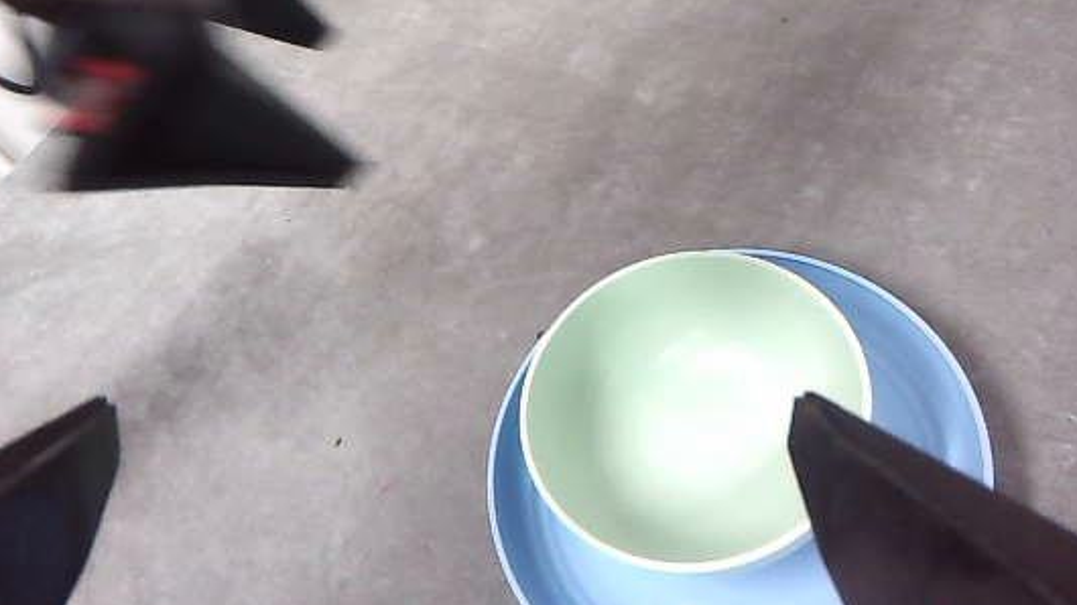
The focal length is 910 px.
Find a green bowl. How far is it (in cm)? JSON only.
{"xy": [669, 374], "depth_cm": 41.9}
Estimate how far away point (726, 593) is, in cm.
36.0
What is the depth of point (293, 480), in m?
0.48
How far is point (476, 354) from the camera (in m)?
0.48
